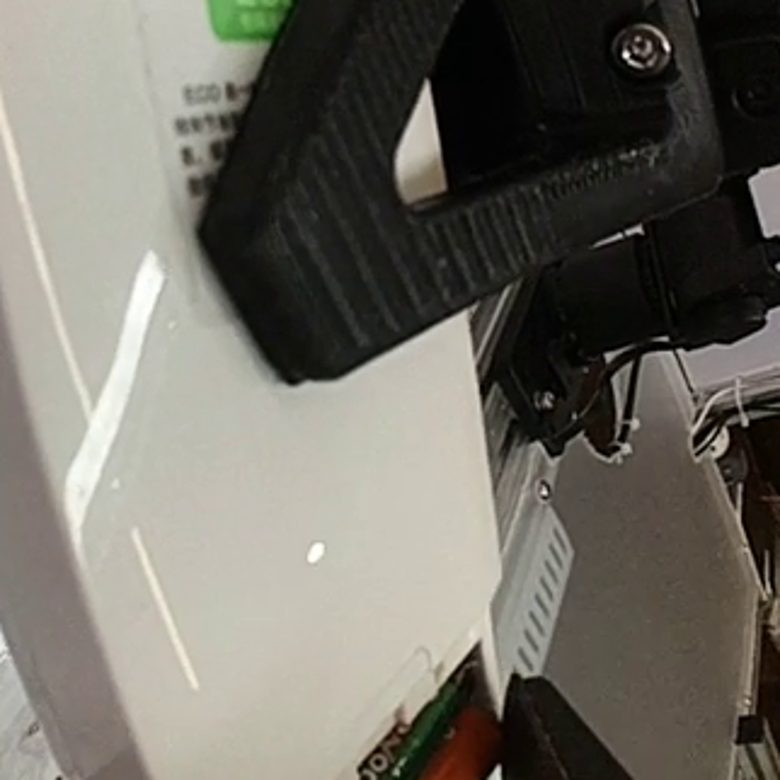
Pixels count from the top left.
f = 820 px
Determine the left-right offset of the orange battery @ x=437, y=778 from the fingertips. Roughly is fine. 1 centimetre right
